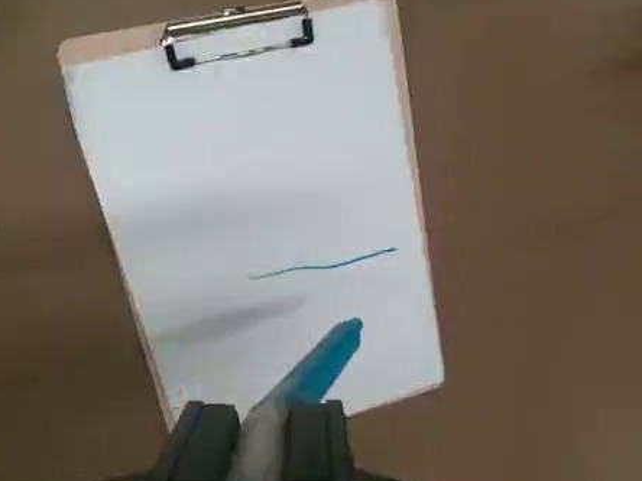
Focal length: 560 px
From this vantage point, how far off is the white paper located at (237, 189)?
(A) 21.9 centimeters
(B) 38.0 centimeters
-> B
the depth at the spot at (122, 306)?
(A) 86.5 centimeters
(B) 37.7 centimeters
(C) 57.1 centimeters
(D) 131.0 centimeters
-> B
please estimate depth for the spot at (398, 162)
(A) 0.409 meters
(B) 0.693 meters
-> A
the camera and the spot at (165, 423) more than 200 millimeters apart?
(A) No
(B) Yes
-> B
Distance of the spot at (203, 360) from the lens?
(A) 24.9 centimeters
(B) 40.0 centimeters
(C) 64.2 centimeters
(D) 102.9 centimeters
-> B
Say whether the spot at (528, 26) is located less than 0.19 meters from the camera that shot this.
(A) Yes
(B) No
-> B
